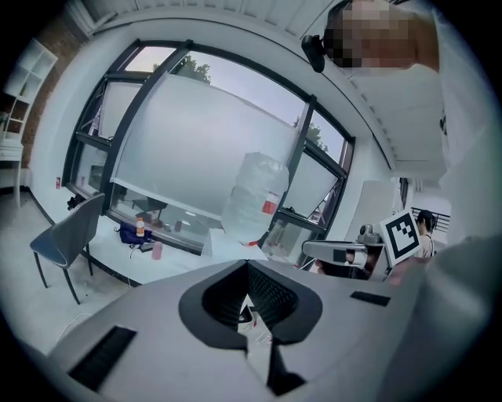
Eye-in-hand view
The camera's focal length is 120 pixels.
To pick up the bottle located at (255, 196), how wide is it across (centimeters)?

Maybe 22.9 centimeters.

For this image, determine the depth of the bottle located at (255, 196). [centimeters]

The camera is 51.2 centimeters from the bottle located at (255, 196).

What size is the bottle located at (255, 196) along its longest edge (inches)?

Somewhere around 16.8 inches.

